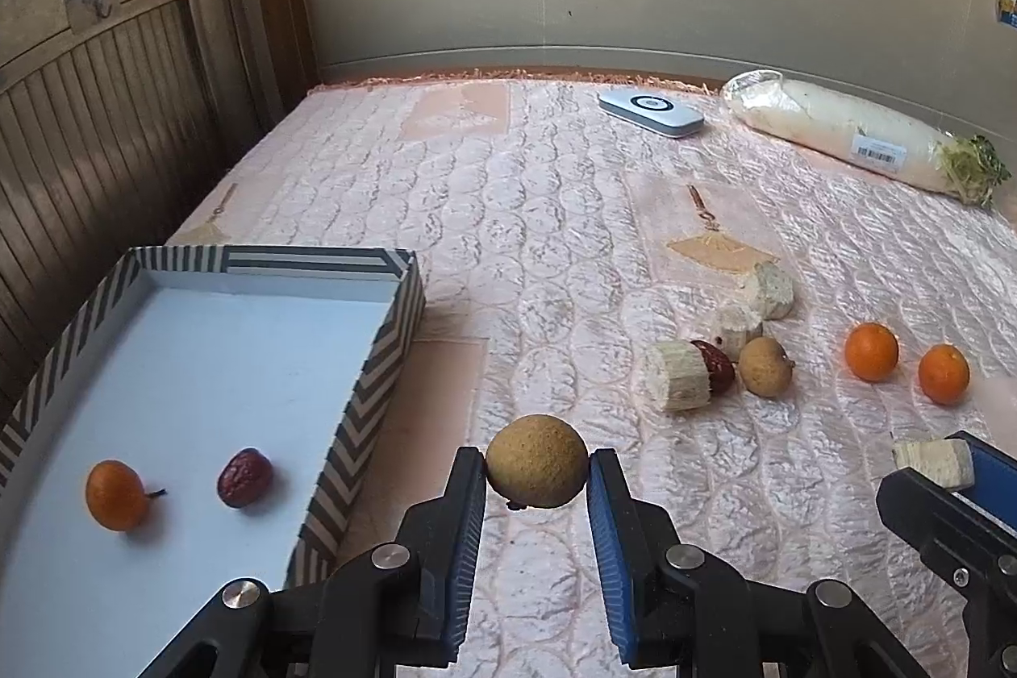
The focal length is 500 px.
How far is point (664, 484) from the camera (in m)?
0.19
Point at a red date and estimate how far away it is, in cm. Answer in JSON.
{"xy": [243, 478], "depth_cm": 17.2}
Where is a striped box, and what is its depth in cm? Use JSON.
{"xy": [371, 377], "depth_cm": 19.4}
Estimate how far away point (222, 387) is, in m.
0.22
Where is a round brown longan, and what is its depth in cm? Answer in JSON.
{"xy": [538, 470], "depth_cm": 11.1}
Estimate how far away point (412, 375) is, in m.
0.23
